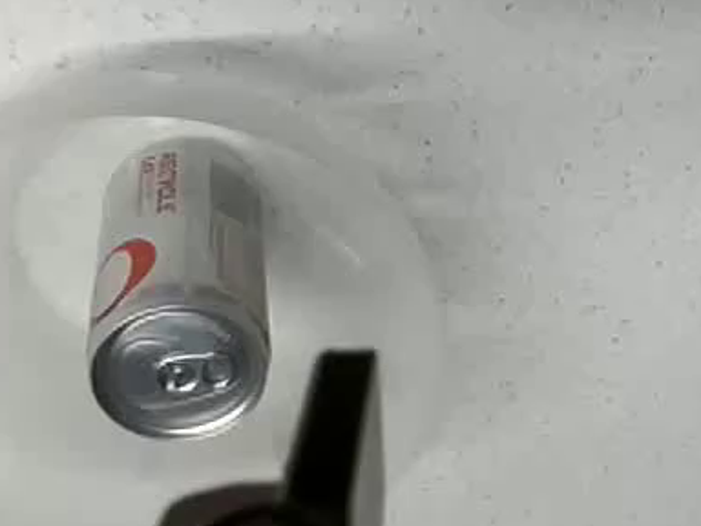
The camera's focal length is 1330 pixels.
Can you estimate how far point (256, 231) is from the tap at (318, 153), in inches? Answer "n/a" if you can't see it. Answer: n/a
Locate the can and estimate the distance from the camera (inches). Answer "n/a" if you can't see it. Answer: (185, 273), 16.5 inches
